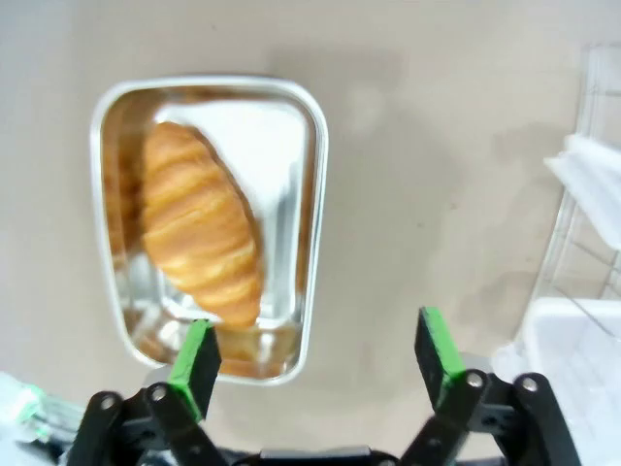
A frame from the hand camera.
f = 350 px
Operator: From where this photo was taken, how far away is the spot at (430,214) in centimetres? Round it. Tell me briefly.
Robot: The scene depth at the spot at (430,214) is 23 cm.
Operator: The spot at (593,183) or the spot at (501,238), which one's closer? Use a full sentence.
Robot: Checking the spot at (501,238) against the spot at (593,183), the one with less depth is the spot at (593,183).
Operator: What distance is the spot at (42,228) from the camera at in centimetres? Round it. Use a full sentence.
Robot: The spot at (42,228) lies at roughly 24 cm from the camera.
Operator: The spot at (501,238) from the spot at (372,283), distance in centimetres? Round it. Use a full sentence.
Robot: The spot at (501,238) and the spot at (372,283) sit about 10 cm from each other.
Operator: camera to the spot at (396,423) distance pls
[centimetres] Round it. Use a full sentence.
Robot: The spot at (396,423) lies at roughly 31 cm from the camera.
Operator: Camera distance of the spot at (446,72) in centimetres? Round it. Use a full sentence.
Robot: The distance between the lens and the spot at (446,72) is 19 cm.
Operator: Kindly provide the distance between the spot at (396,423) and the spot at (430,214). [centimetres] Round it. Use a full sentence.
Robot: As the crow flies, the spot at (396,423) to the spot at (430,214) is 22 cm.
